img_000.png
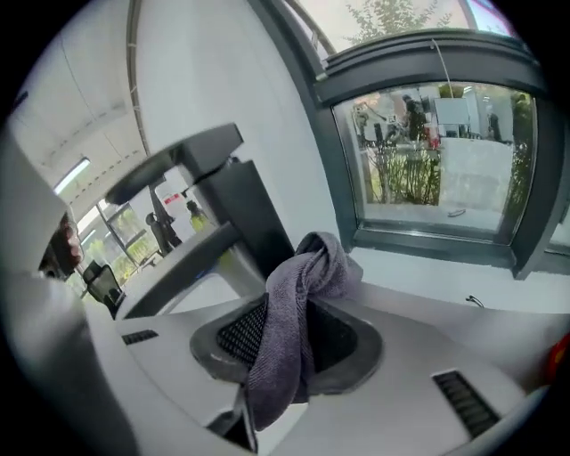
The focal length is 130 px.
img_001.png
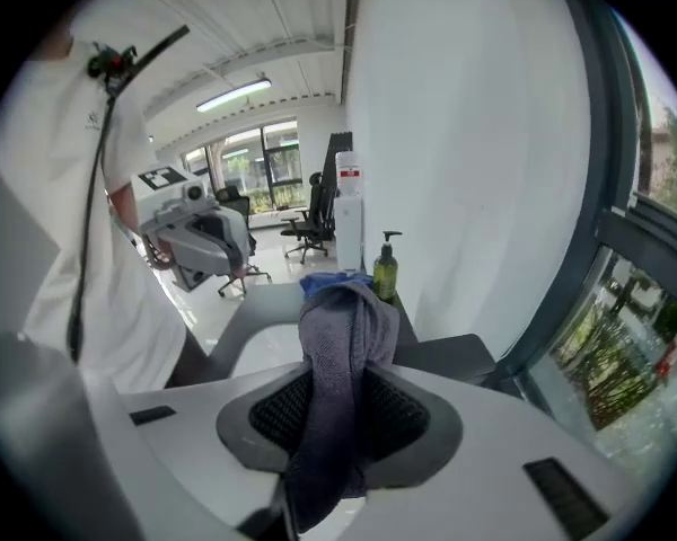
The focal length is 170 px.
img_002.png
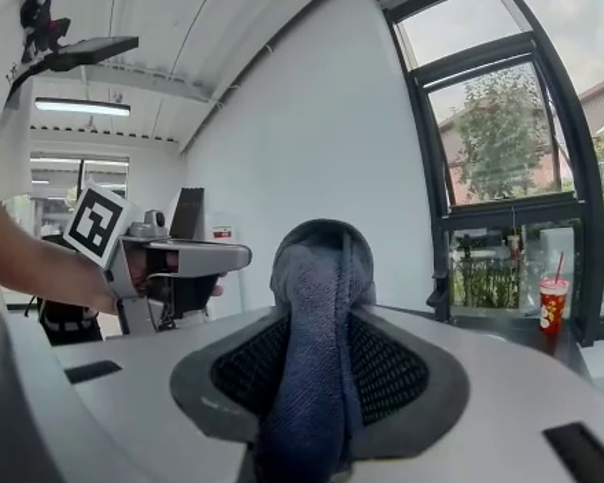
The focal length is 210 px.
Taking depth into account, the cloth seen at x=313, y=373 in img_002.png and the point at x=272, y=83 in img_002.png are 76 in apart.
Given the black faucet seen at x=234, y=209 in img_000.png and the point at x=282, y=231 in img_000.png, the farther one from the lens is the point at x=282, y=231 in img_000.png.
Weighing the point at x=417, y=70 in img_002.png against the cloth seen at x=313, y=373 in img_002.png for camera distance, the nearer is the cloth seen at x=313, y=373 in img_002.png.
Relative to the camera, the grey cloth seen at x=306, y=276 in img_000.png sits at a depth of 4 in.
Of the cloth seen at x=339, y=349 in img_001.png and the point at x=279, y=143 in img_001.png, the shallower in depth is the cloth seen at x=339, y=349 in img_001.png.
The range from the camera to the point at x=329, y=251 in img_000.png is 4 in.
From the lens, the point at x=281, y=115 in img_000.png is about 11 in away.
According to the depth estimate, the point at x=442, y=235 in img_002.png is 38 in from the camera.
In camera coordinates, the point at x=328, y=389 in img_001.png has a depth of 3 in.
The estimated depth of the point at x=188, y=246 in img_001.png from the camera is 5 in.
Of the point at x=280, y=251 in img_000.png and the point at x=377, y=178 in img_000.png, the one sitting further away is the point at x=377, y=178 in img_000.png.
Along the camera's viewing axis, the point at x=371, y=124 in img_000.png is 14 in out.
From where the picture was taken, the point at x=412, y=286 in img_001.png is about 23 in away.
